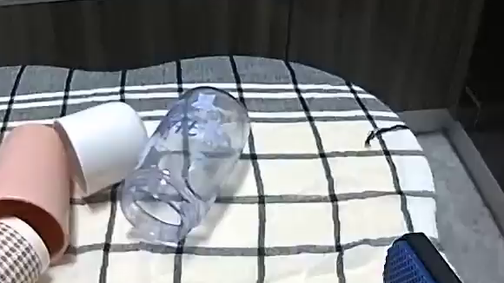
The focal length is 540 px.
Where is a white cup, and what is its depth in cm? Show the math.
Position in the image: (105, 139)
Endpoints: (71, 158), (147, 131)
Size in pixels = sqrt((147 - 71)^2 + (158 - 131)^2) = 81 px
Real size: about 6.6 cm
Depth = focal length * real size / size in pixels = 540 * 6.6 / 81 = 44.0 cm
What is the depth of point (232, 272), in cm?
37.3
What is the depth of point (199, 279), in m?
0.370
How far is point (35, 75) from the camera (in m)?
0.605
